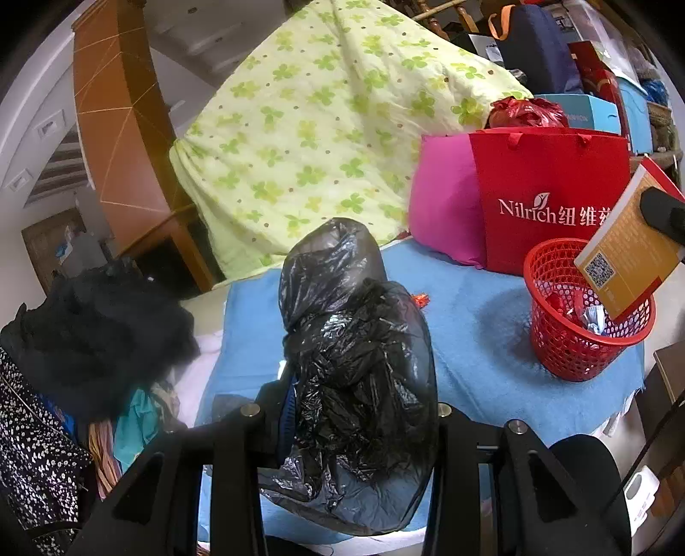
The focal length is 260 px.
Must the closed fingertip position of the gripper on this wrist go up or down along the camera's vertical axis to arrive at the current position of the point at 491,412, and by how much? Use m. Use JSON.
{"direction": "down", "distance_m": 0.131}

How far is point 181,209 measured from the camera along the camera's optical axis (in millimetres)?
945

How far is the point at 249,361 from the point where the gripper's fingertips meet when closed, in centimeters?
54.4

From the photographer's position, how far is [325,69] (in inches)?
33.64

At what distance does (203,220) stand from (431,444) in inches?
50.79

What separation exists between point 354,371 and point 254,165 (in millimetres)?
1158

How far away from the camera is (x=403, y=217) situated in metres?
1.026

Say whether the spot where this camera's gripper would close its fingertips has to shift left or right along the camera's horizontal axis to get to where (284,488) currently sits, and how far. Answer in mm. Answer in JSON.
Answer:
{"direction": "left", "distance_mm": 23}

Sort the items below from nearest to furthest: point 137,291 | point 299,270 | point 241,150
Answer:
point 299,270 → point 137,291 → point 241,150

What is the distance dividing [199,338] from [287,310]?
853 millimetres

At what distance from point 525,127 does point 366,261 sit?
57.5 centimetres

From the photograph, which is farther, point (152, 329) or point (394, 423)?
point (152, 329)

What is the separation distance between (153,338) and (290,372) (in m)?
0.672

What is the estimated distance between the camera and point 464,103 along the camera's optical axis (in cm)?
57.3

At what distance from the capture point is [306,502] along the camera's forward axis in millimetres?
80

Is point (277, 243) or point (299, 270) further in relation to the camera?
point (277, 243)

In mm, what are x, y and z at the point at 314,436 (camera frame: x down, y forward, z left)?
(55, 89, 11)

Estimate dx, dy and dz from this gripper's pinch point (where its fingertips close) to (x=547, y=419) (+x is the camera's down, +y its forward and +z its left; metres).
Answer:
(0.140, 0.117, -0.285)

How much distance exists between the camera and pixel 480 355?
0.384 m

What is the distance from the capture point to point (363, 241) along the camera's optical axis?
104mm

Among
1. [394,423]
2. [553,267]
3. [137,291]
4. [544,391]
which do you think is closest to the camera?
[394,423]

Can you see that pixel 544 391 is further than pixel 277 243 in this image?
No

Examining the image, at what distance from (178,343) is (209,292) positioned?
0.352 metres

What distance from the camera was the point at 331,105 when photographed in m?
0.931

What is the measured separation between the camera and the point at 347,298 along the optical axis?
99 millimetres

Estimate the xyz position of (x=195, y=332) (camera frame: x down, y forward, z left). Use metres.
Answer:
(0.137, 0.823, 0.520)

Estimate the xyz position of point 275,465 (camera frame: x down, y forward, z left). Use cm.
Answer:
(5.4, 6.8, 2.1)
